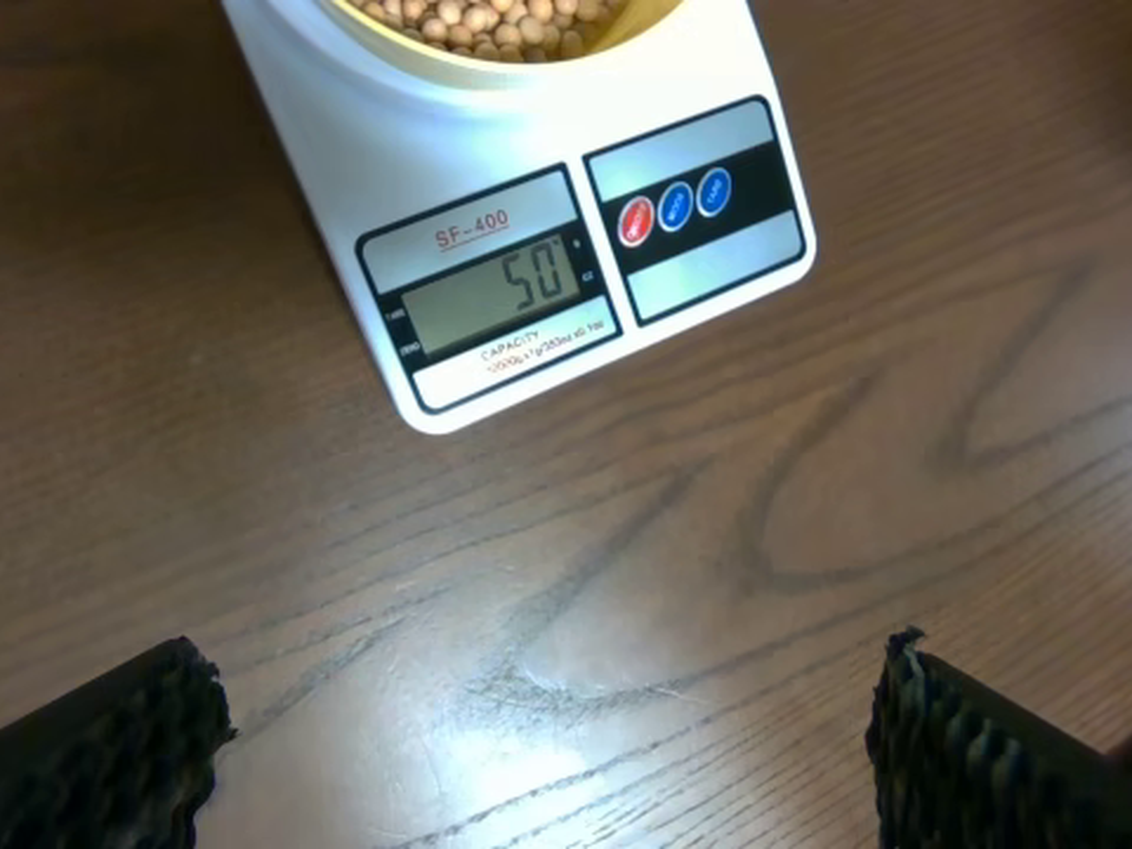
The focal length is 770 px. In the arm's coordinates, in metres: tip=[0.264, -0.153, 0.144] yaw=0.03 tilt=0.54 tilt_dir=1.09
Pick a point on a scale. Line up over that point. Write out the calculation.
Scale: pixel (560, 208)
Spot straight below the gripper: (416, 536)
Error right in the image ≈ 0.039 m
Error up in the image ≈ 0.101 m
Image right, in the arm's axes = (cos(yaw), sin(yaw)) = (cos(0.03), sin(0.03)) = (1.000, 0.030)
Image up, in the arm's axes = (-sin(yaw), cos(yaw)) = (-0.030, 1.000)
Move = error right × image right + error up × image up = 0.039 × (1.000, 0.030) + 0.101 × (-0.030, 1.000) = (0.036, 0.102) m
Goal = tip + move = (0.264, -0.153) + (0.036, 0.102) = (0.300, -0.051) m
Length of the move = √(0.036² + 0.102²) = 0.108 m
Lined up already (within 0.02 m)? 0.108 ≥ 0.02, so no
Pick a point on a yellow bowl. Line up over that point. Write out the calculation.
Yellow bowl: pixel (439, 67)
Spot straight below the gripper: (416, 536)
Error right in the image ≈ -0.002 m
Error up in the image ≈ 0.120 m
Image right, in the arm's axes = (cos(yaw), sin(yaw)) = (cos(0.03), sin(0.03)) = (1.000, 0.030)
Image up, in the arm's axes = (-sin(yaw), cos(yaw)) = (-0.030, 1.000)
Move = error right × image right + error up × image up = -0.002 × (1.000, 0.030) + 0.120 × (-0.030, 1.000) = (-0.006, 0.120) m
Goal = tip + move = (0.264, -0.153) + (-0.006, 0.120) = (0.258, -0.033) m
Length of the move = √((-0.006)² + 0.120²) = 0.120 m
Lined up already (within 0.02 m)? 0.120 ≥ 0.02, so no
